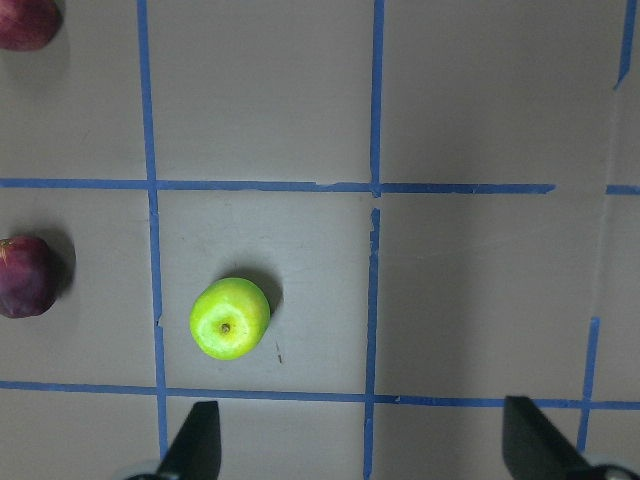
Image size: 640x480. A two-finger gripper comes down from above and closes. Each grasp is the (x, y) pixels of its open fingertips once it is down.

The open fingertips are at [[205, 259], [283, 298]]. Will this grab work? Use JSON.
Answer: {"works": false, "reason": "slips"}

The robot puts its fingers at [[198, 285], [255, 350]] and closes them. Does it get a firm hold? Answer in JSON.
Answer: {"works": true}

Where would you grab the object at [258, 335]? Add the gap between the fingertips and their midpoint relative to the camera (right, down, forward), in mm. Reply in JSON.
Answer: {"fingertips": [[196, 288], [266, 340]], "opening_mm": 90, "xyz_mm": [-94, 75, 478]}

